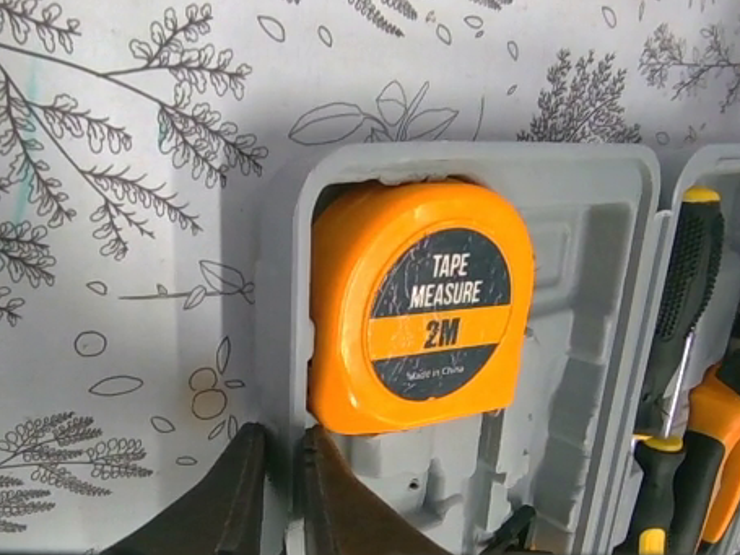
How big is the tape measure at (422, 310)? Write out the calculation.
Physical size ≈ 5.3 cm
Edge pixels: (422, 183), (422, 425)
Apparent size = 425 − 183 = 242 px
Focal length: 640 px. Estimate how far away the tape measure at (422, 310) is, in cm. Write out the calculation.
Distance = focal length × physical size / apparent size = 640 × 5.3 / 242 = 14.0 cm
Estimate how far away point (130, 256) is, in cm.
12.8
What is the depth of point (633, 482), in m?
0.234
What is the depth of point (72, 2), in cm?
10.9
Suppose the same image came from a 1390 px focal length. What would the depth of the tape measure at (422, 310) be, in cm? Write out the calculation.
Distance = focal length × physical size / apparent size = 1390 × 5.3 / 242 = 30.4 cm
